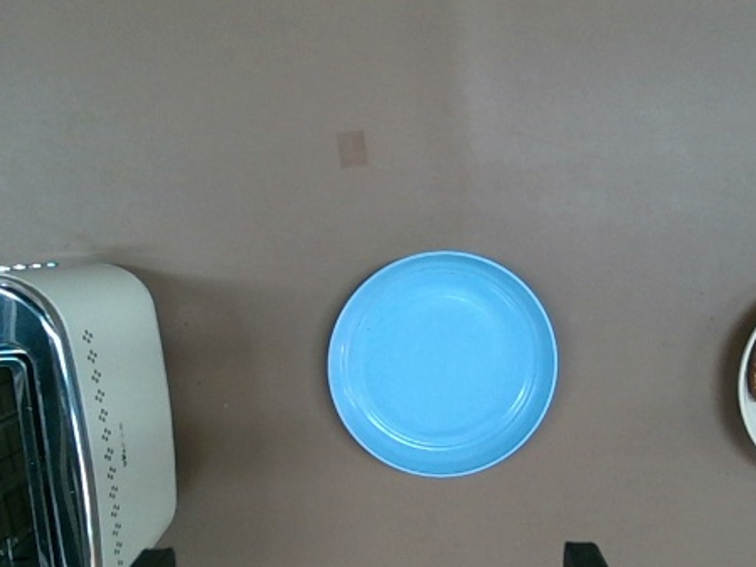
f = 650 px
Q1. If the toaster were pushed to the left in the image, would it end up nearer the photo's centre?
A: no
B: yes
A1. A

Q2. Suppose the robot wants the toaster dead centre in its view. Should it rotate the camera left or right?
A: left
B: right
A2. A

